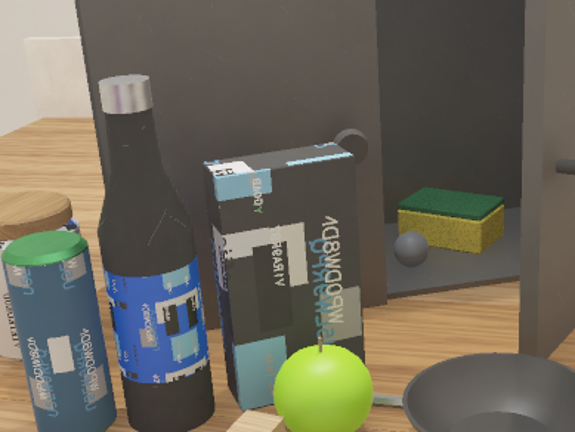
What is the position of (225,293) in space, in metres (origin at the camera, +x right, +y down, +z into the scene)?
(-0.041, 0.052, 0.626)

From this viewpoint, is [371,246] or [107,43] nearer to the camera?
[107,43]

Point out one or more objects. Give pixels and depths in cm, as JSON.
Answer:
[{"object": "bowl", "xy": [503, 410], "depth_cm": 61.0}, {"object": "box", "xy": [284, 261], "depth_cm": 62.0}, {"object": "bottle", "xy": [151, 272], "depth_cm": 58.7}, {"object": "sponge", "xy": [453, 219], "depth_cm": 86.7}]

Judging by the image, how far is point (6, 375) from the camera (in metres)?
0.73

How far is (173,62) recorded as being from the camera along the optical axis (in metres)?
0.69

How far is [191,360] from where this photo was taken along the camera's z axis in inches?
24.25

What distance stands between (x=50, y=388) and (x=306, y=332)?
0.560 ft

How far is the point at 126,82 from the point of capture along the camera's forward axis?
0.57 m

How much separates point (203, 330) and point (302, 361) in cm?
7.7

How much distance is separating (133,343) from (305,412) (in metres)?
0.12

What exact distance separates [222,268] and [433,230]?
1.048ft

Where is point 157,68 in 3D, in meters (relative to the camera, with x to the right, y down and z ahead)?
(-0.094, -0.106, 0.695)

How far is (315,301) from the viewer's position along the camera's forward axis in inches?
25.03

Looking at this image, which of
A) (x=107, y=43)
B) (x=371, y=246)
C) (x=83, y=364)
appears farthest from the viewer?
(x=371, y=246)

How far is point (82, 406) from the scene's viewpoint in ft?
2.02

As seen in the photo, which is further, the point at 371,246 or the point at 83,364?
the point at 371,246

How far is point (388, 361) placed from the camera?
0.70m

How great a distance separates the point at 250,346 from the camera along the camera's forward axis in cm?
63.1
